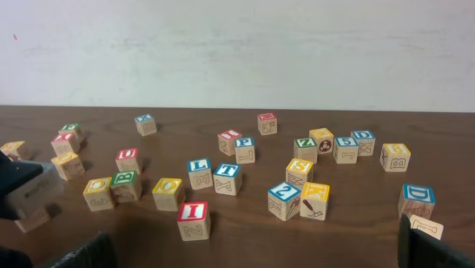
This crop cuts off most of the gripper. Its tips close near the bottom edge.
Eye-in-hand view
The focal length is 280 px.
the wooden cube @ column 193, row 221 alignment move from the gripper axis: Left 7 centimetres, then down 12 centimetres.
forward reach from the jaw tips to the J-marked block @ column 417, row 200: 20 centimetres.
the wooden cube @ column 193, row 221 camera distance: 30 centimetres.
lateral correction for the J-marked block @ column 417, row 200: Right.
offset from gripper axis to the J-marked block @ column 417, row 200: Right 18 centimetres, then down 11 centimetres.
